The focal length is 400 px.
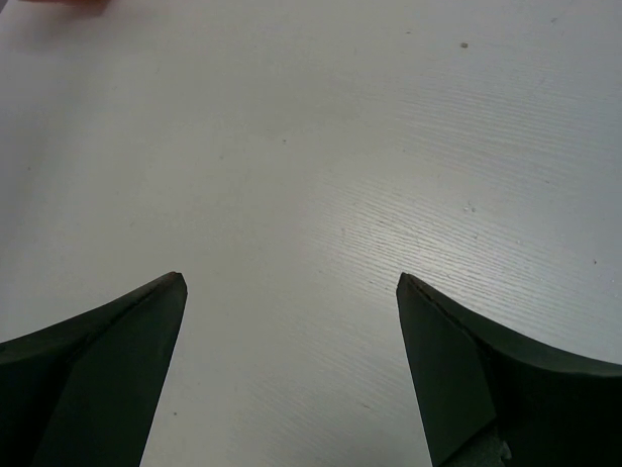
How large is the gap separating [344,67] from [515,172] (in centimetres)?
19.1

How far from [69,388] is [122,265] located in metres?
0.370

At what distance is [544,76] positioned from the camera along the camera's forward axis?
33.1 centimetres

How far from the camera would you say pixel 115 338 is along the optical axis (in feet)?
0.311

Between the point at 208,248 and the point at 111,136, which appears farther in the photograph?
the point at 111,136

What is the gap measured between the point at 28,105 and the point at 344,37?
44.7cm

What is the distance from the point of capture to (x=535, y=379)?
2.41 inches

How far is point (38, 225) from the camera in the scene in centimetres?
47.0

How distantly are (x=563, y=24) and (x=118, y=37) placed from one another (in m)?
0.509

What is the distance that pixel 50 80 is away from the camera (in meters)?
0.539

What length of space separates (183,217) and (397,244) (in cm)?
21.8

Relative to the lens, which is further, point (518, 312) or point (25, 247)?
point (25, 247)

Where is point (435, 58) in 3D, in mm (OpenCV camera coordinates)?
(115, -162, 367)

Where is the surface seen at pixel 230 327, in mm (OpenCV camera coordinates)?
(-73, 85, 357)

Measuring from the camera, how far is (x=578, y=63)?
1.067ft

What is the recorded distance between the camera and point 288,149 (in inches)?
15.33

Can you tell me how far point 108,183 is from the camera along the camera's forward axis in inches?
17.82

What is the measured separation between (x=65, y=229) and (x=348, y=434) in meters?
0.386

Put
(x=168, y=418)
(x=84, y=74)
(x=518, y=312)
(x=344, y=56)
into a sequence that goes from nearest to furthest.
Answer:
(x=518, y=312) < (x=168, y=418) < (x=344, y=56) < (x=84, y=74)

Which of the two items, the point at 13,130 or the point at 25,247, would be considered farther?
the point at 13,130

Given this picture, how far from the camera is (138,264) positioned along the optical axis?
0.408 meters

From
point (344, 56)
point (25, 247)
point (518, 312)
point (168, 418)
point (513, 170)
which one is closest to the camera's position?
point (518, 312)

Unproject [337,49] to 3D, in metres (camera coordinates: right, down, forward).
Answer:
(0.027, -0.187, 0.403)
